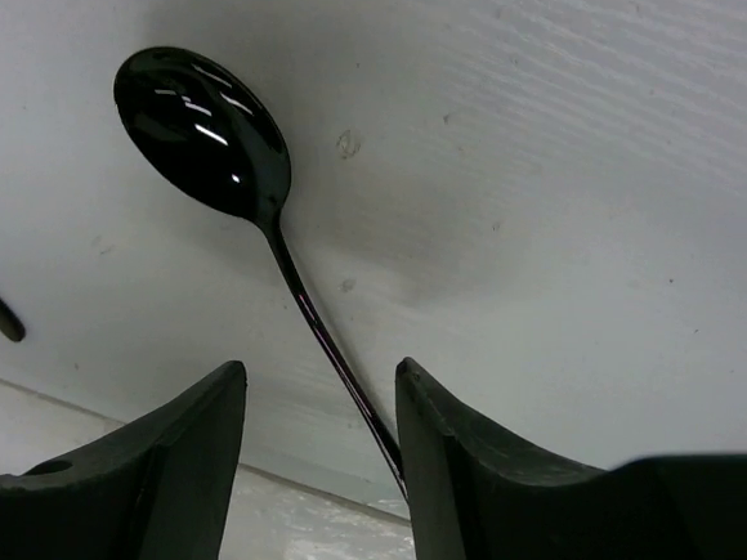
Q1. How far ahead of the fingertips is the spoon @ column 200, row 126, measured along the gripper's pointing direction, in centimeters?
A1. approximately 3.3 centimeters

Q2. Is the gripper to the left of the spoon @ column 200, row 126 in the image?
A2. no

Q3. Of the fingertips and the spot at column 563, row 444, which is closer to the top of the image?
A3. the fingertips

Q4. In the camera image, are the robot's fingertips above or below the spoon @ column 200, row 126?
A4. below

